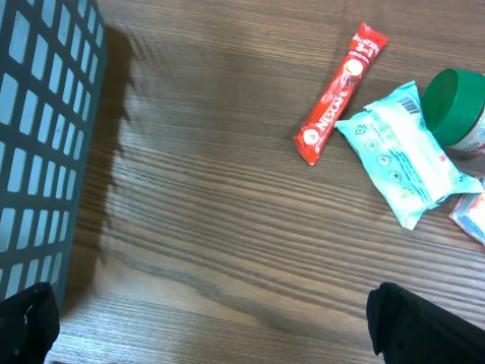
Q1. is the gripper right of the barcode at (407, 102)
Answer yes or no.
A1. No.

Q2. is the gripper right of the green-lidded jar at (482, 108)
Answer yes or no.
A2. No.

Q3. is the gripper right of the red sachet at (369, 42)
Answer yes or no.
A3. No.

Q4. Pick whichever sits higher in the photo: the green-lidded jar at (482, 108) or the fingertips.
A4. The green-lidded jar at (482, 108).

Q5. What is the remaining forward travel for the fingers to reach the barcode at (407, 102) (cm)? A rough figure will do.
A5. Approximately 23 cm.

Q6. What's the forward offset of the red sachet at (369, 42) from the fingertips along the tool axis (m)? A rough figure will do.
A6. Approximately 0.29 m.

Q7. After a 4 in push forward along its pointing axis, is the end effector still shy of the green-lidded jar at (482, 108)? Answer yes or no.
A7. Yes.

